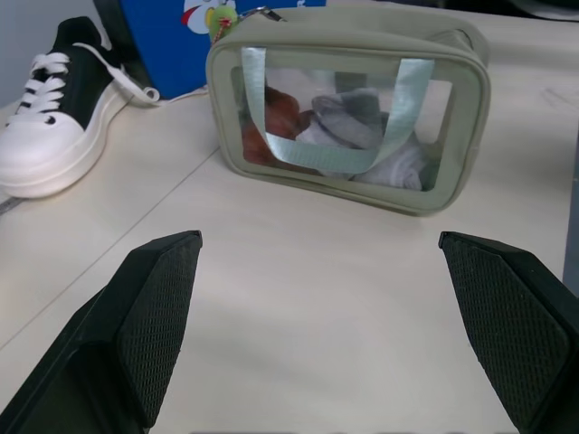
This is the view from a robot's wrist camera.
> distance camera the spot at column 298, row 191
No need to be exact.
38 cm.
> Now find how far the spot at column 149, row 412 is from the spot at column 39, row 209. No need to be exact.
41 cm.
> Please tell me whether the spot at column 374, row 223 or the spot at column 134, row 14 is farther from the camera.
The spot at column 134, row 14.
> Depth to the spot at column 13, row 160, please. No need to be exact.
37 cm.
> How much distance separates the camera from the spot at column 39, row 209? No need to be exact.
39 cm.
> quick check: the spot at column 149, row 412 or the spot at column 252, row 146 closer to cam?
The spot at column 149, row 412.
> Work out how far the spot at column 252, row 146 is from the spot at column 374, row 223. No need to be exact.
15 cm.
